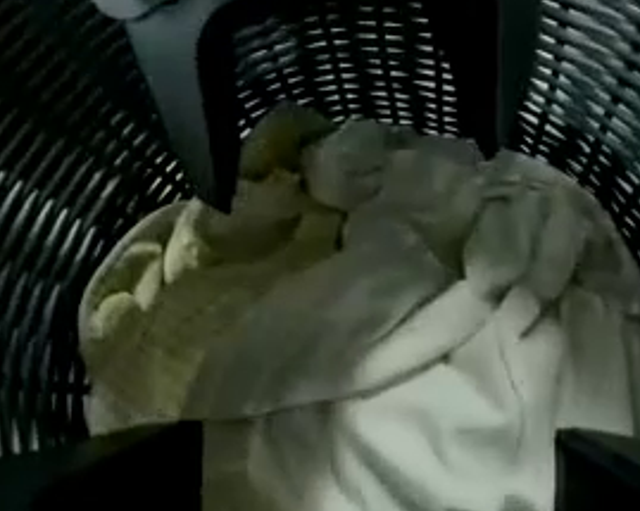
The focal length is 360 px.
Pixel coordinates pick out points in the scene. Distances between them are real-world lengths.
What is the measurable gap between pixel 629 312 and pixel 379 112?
19.1cm

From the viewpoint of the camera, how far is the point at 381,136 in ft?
0.695

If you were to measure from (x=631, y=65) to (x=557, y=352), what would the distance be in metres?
0.138

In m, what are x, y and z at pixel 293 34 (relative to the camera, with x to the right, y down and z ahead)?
(-0.019, -0.137, 0.203)

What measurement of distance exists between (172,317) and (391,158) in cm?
14.7

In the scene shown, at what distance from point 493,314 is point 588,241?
8.0 centimetres

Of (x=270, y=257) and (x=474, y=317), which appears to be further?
(x=270, y=257)

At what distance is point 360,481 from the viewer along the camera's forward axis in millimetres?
127

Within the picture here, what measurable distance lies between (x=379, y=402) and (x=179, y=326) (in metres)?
0.103

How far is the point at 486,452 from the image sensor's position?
0.388 feet

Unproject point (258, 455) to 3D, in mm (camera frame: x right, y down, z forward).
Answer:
(-28, 84, 141)

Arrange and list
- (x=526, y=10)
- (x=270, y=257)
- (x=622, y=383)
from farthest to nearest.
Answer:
(x=270, y=257) → (x=622, y=383) → (x=526, y=10)

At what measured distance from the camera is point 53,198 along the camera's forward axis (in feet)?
0.535

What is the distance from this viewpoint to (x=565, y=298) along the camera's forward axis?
0.482 ft

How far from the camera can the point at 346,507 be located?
0.124 m

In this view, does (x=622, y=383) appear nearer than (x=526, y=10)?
No

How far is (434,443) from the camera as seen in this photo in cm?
12.5

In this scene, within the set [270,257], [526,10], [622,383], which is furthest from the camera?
[270,257]

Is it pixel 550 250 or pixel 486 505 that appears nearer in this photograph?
pixel 486 505

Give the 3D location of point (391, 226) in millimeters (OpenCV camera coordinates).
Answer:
(36, -15, 178)

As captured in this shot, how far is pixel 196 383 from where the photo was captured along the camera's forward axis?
15.5 centimetres

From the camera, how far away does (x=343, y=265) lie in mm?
168

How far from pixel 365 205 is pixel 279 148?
0.222 ft
